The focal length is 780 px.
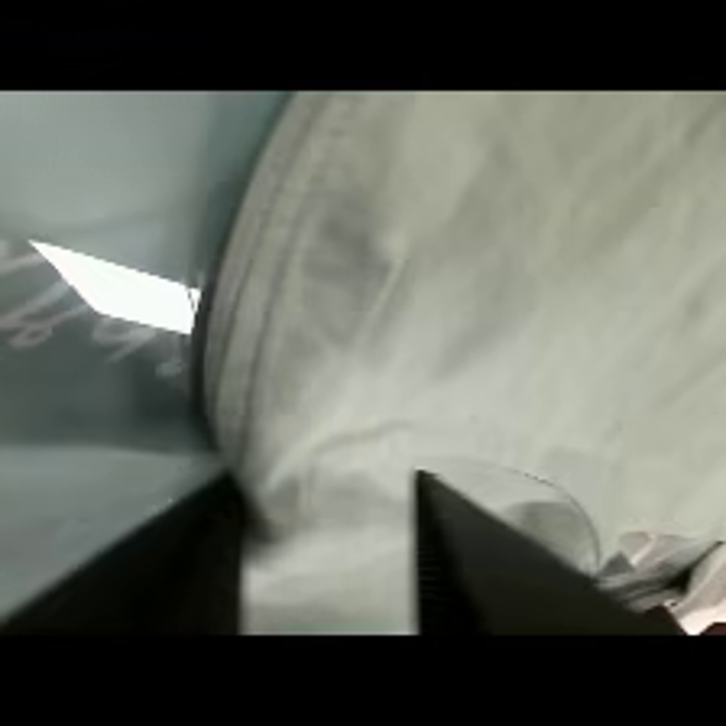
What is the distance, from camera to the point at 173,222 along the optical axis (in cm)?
11.6

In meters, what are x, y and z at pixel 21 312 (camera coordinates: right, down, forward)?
(-0.047, -0.009, 0.114)

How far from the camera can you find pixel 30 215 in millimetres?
105

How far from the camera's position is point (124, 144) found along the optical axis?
0.104 metres

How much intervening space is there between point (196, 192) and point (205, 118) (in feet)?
0.039

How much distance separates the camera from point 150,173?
0.109 metres

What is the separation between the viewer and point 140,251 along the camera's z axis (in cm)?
11.7

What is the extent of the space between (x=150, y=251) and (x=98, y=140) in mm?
20

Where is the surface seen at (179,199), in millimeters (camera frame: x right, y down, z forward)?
(-23, -26, 114)

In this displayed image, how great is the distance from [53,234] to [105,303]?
15 millimetres

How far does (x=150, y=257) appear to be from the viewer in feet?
0.389

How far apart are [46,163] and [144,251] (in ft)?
0.068

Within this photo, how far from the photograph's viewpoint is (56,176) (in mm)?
103

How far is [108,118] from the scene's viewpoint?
3.94 inches

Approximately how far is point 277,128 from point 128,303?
3.6 cm

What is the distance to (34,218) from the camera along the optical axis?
105 mm

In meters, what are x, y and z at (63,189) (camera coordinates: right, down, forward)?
(-0.037, -0.025, 0.104)

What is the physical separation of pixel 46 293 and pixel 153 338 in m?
0.020
